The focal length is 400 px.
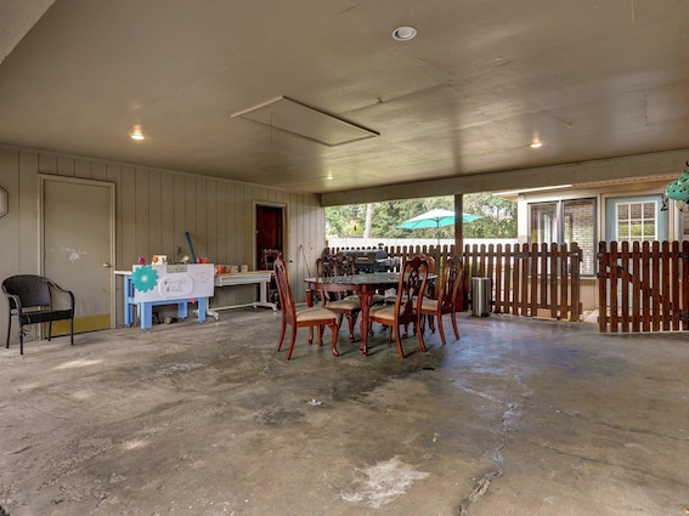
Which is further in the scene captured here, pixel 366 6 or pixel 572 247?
pixel 572 247

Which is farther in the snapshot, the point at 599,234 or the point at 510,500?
the point at 599,234

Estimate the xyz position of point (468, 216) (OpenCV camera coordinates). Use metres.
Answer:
(2.59, -0.86, 8.43)

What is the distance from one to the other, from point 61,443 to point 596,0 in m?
3.89

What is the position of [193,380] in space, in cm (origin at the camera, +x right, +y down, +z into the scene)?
(-130, 105, 343)

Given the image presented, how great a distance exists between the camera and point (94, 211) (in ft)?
18.8

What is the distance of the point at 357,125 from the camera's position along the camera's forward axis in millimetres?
4389

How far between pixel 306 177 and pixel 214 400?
5.09 metres

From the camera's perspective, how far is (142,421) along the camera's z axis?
2587 mm

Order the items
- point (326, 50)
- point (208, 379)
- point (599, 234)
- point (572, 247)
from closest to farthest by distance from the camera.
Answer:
point (326, 50) < point (208, 379) < point (572, 247) < point (599, 234)

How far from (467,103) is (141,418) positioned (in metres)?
3.71

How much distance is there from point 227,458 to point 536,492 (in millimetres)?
1512

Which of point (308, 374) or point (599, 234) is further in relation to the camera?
point (599, 234)

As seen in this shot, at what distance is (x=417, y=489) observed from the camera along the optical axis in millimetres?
1829

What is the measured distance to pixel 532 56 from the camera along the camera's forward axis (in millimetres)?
2835

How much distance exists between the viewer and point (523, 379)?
133 inches

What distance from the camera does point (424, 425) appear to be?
98.3 inches

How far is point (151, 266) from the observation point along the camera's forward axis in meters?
5.63

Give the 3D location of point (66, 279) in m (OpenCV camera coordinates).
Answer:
(-3.82, 0.30, 5.45)

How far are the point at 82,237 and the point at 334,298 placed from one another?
3.73 metres

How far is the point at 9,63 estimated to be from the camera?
2.80 m

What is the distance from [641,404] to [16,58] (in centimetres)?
494

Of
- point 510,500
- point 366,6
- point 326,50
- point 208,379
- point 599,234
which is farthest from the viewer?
point 599,234
